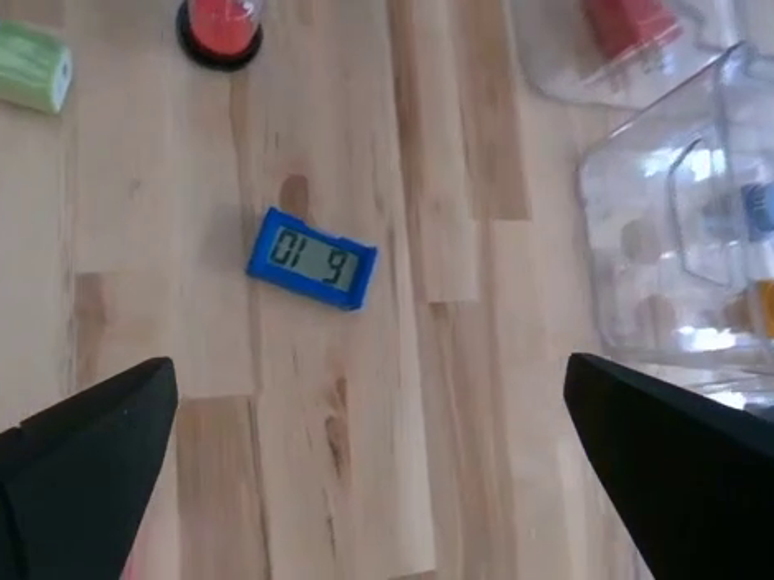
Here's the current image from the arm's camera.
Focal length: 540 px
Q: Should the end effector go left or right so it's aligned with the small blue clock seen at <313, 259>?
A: left
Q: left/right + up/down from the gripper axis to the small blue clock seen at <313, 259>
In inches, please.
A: left by 0.8 in, then down by 1.2 in
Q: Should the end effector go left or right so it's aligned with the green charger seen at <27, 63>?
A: left
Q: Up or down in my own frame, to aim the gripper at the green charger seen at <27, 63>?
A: up
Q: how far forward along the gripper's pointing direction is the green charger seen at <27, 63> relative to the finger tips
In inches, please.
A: 6.2 in
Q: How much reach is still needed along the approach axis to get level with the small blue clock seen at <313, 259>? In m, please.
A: 0.169 m
